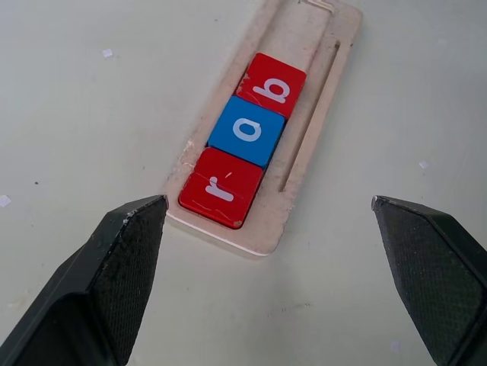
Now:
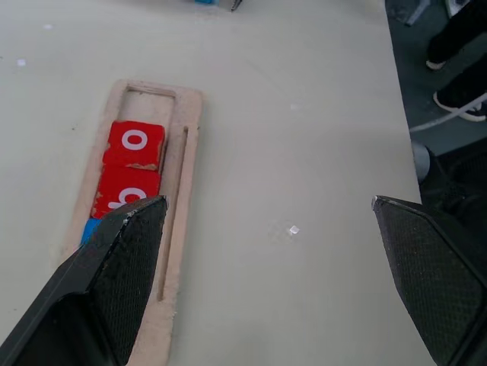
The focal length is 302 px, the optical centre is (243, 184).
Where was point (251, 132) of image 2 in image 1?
[402, 64]
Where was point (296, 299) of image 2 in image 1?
hidden
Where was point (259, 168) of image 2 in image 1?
[403, 100]
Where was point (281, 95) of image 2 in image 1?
[443, 36]
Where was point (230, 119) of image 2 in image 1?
[384, 46]
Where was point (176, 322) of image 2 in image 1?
[290, 217]
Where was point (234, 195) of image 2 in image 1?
[372, 119]
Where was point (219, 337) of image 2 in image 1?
[328, 246]
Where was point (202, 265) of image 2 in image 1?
[326, 174]
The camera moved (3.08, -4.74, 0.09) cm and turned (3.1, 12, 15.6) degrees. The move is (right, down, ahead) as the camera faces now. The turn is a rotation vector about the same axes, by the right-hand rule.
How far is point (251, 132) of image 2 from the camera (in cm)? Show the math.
In image 1: (402, 64)
Lens distortion: small
Corrected for the turn = (402, 64) rotated by (-3.1, -12, -15.6) degrees = (295, 63)
Parallax in y = 63 - 132 = -69 px
Pixels from centre = 63 - 184 = -121 px
Depth = (focal length * move down - pixels from centre * move ahead) / parallax = (302 * (-4.74) - (-121) * 0.09) / (-69) = (-1431.48 - (-10.89)) / (-69) = -1420.59 / (-69) = 20.6 cm
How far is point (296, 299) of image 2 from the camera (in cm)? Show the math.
In image 1: hidden, so can't triangulate
Estimated depth ~ 16.3 cm
